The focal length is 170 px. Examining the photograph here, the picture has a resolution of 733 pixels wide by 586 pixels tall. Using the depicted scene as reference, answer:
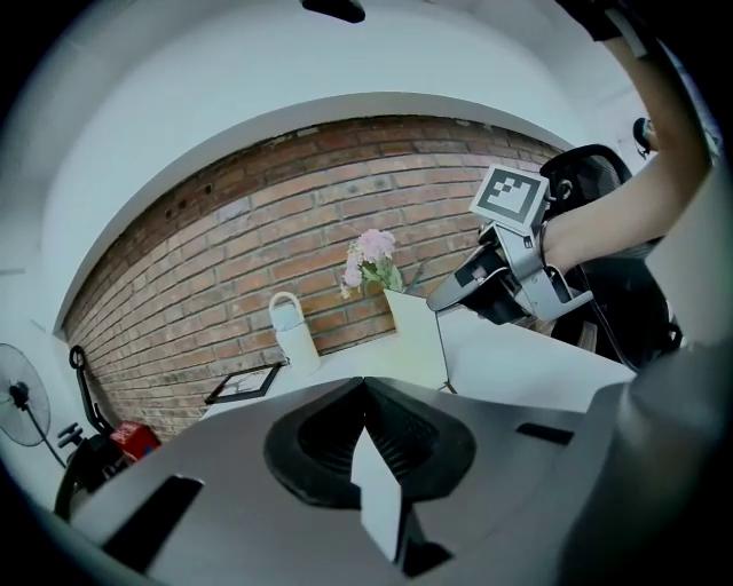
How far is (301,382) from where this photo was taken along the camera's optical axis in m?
0.381

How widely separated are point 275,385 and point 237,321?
231mm

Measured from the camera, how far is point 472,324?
41.5 cm

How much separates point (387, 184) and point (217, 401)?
2.579 ft

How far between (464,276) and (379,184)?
430 millimetres

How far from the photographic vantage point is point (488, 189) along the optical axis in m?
0.139

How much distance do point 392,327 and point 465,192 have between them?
0.535 meters

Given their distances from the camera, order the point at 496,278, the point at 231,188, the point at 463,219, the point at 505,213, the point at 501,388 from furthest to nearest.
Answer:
1. the point at 463,219
2. the point at 231,188
3. the point at 501,388
4. the point at 496,278
5. the point at 505,213

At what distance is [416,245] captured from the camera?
50.6 centimetres

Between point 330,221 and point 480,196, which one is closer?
point 480,196

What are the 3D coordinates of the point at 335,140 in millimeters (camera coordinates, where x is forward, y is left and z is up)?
(431, 90, 475)

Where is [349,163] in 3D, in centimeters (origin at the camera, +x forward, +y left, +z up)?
(44.9, 4.3, 39.1)

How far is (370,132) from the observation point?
44.1 centimetres

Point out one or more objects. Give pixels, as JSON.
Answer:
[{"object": "raised leaf", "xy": [415, 339]}]

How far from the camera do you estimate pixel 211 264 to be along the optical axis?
42.6 cm

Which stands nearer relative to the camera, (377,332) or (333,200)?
(333,200)

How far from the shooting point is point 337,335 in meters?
0.505

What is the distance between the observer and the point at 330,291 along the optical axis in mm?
487
